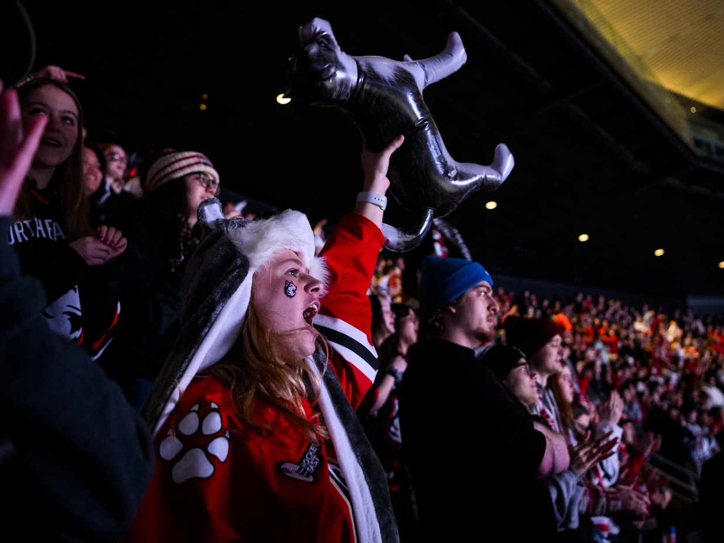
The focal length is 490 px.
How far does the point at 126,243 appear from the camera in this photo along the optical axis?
1.63 metres

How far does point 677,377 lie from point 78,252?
46.8 ft

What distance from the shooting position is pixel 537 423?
1.64 metres

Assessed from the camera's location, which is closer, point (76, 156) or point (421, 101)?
point (421, 101)

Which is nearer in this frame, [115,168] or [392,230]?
[392,230]

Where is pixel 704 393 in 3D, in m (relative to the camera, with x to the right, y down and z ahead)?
(6.53, 2.32, 9.36)

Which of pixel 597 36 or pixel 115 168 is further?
pixel 597 36

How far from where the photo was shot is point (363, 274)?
1.35m

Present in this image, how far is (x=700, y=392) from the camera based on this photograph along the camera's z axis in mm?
9294

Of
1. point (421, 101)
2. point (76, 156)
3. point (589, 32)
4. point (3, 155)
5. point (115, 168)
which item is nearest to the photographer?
point (3, 155)

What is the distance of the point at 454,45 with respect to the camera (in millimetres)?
1460

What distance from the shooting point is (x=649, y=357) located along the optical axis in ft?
44.4

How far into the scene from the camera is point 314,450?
1.00 metres

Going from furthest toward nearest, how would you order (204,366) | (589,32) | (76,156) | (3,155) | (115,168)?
(589,32)
(115,168)
(76,156)
(204,366)
(3,155)

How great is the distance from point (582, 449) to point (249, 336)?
1.35 meters

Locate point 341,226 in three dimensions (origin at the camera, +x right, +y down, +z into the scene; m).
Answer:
(-0.06, -0.13, 1.39)

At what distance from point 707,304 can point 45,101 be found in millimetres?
21363

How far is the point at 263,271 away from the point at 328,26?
24.2 inches

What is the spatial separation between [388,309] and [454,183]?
2.18 m

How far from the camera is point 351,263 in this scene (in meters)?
1.34

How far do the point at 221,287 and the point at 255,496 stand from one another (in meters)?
0.43

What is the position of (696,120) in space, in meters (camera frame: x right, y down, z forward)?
(5.81, -2.62, 8.54)

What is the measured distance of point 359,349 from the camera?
128 centimetres
